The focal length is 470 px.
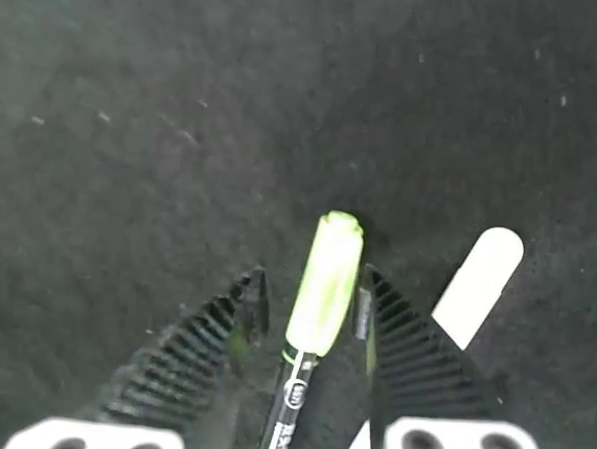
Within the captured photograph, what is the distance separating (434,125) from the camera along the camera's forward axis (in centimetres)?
12.8

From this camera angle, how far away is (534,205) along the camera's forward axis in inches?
5.08

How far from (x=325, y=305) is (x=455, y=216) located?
0.045 m

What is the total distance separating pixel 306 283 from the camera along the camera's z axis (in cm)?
13.9

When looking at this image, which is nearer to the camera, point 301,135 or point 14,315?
point 301,135

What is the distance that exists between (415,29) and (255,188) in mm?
61

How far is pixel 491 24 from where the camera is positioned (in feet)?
0.389

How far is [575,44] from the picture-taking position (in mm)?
117

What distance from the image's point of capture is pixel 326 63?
0.418ft

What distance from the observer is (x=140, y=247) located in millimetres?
153

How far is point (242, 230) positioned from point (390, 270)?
1.83 inches

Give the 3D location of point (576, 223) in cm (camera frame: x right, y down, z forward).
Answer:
(7.5, 0.0, 12.9)

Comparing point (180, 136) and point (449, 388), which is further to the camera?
point (180, 136)

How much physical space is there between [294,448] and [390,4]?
5.61 inches

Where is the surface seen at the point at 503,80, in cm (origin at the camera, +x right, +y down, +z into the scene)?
(5.3, -3.7, 12.2)

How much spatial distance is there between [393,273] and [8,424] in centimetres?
16.0

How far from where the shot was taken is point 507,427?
0.256 ft

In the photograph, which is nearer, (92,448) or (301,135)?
(92,448)

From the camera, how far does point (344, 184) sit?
136mm

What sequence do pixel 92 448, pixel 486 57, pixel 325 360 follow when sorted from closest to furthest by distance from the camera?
pixel 92 448 → pixel 486 57 → pixel 325 360

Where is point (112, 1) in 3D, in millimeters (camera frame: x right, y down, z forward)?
(-51, -62, 132)

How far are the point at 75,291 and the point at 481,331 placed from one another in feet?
0.433

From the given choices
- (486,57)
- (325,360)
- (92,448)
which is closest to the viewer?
(92,448)
